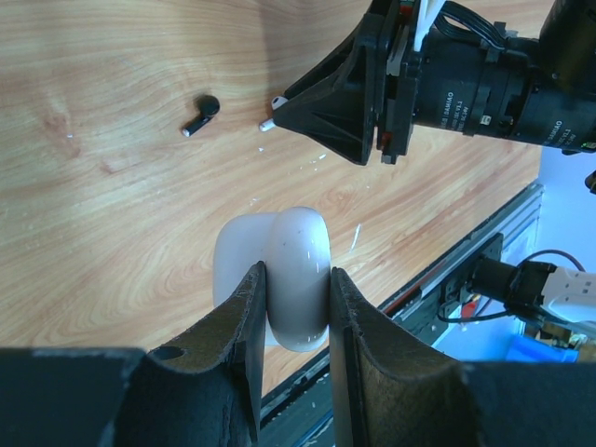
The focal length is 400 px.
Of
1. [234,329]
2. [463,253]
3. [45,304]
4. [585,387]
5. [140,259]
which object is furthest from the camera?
[463,253]

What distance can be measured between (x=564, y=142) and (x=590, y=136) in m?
0.01

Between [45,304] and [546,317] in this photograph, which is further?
[546,317]

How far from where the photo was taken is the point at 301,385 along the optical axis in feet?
1.43

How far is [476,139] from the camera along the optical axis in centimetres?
56.5

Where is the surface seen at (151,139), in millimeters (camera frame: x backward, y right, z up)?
(-257, -93, 54)

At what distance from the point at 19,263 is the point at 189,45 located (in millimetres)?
165

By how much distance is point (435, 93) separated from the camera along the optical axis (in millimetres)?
230

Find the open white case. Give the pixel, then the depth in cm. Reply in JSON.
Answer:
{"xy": [296, 275], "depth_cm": 13.3}

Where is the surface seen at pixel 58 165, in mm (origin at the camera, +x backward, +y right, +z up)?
(-226, -134, 33)

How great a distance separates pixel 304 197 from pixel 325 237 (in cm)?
22.3

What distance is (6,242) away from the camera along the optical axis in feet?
0.72

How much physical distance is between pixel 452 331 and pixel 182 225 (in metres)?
0.55

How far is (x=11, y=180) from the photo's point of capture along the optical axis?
0.21 meters

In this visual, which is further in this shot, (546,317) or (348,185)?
(546,317)

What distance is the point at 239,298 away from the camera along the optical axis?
11.1 centimetres

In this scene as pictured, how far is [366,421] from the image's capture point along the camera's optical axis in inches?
2.70

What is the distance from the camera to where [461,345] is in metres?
0.73
